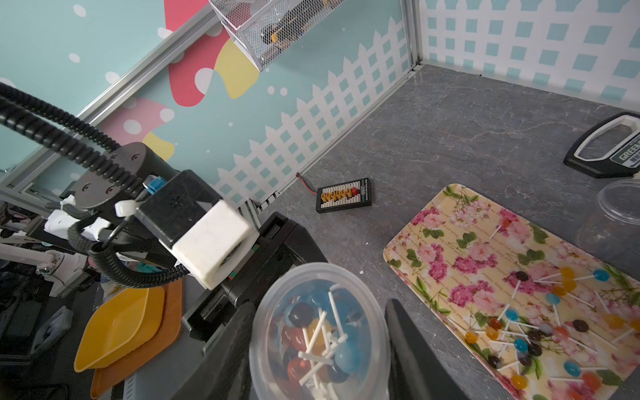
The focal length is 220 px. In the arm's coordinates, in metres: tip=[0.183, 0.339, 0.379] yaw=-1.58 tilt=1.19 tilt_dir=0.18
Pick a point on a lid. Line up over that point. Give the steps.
Lid: pixel (319, 332)
Where the gripper would land: (316, 321)
Gap right in the picture ≈ 0.003 m
Gap up in the picture ≈ -0.005 m
Picture right, in the arm's axes = (cos(yaw), sin(yaw)) = (cos(-1.58), sin(-1.58)) = (-0.009, -1.000)
Picture up, in the arm's axes = (-sin(yaw), cos(yaw)) = (1.000, -0.009)
Move = gap right × picture right + gap up × picture up = 0.003 × (-0.009, -1.000) + (-0.005) × (1.000, -0.009) = (-0.005, -0.003) m
Target = tip + move = (0.183, 0.339) + (-0.005, -0.003) = (0.178, 0.336) m
Length of the move = √((-0.005)² + (-0.003)²) = 0.006 m
Lined up before the move (within 0.02 m)? 0.006 < 0.02, so yes
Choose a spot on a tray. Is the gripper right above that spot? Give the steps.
Tray: pixel (450, 235)
Where the gripper would land: (316, 321)
Gap right in the picture ≈ 0.116 m
Gap up in the picture ≈ 0.193 m
Picture right, in the arm's axes = (cos(yaw), sin(yaw)) = (cos(-1.58), sin(-1.58)) = (-0.009, -1.000)
Picture up, in the arm's axes = (-sin(yaw), cos(yaw)) = (1.000, -0.009)
Move = gap right × picture right + gap up × picture up = 0.116 × (-0.009, -1.000) + 0.193 × (1.000, -0.009) = (0.192, -0.118) m
Target = tip + move = (0.183, 0.339) + (0.192, -0.118) = (0.375, 0.221) m
Length of the move = √(0.192² + (-0.118)²) = 0.225 m
Lined up (within 0.02 m)? 0.225 ≥ 0.02, so no
